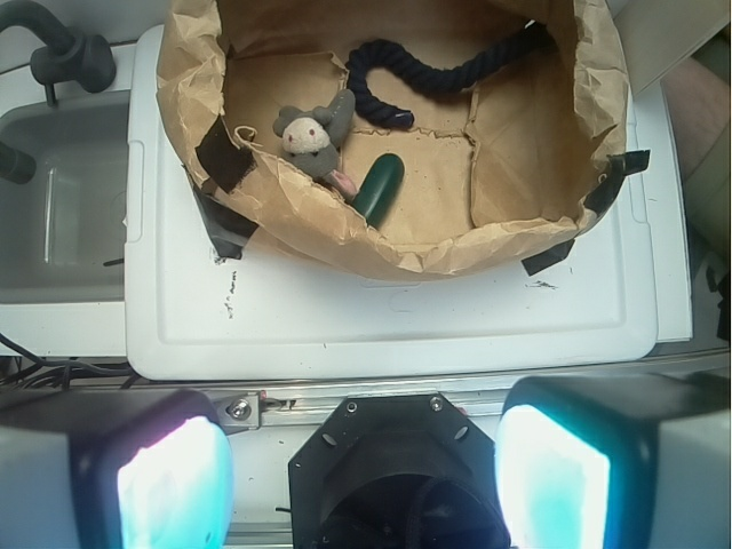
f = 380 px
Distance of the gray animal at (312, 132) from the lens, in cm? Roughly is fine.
From the viewpoint of this photo, the gray animal at (312, 132) is 25 centimeters away.

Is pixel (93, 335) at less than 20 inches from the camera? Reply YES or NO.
YES.

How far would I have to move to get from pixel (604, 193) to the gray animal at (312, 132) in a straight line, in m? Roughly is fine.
The segment joining pixel (604, 193) and the gray animal at (312, 132) has a length of 0.17 meters.

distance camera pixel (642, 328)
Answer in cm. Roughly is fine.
Pixel (642, 328) is at a depth of 28 centimeters.

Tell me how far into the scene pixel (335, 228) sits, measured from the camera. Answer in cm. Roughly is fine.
Looking through the camera, pixel (335, 228) is about 17 centimeters away.

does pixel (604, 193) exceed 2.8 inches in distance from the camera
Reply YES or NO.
YES.

